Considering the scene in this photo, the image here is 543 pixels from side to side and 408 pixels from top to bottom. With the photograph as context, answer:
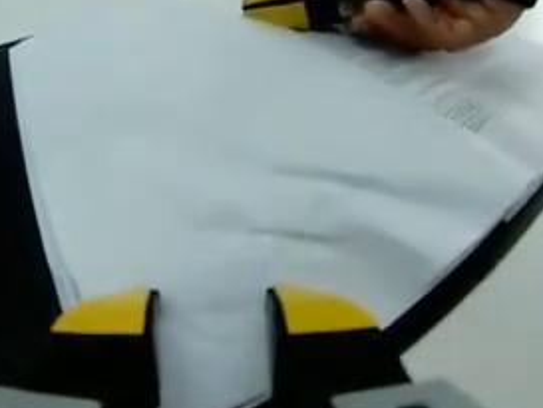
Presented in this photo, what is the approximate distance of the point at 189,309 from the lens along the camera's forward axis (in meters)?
0.128

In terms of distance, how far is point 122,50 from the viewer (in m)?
0.251

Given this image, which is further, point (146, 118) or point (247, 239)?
point (146, 118)

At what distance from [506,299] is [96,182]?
0.556ft

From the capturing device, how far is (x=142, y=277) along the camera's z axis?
0.444 feet

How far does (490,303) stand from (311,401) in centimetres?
9.3

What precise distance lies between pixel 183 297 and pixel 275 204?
0.052 m

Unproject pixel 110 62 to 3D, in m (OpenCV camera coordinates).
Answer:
(-0.102, -0.087, 0.239)

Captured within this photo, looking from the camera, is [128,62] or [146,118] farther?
[128,62]

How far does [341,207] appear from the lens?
6.30 inches

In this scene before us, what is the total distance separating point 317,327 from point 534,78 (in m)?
0.239

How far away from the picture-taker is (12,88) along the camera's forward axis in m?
0.218

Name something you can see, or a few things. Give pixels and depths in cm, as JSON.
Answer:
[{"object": "page", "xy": [229, 144], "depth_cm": 18.6}]

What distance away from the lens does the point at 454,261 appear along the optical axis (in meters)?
0.143

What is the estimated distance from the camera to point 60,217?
5.88 inches

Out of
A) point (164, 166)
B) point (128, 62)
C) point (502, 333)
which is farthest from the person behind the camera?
point (128, 62)

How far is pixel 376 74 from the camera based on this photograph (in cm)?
23.0

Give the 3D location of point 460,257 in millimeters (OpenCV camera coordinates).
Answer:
(70, 23, 144)
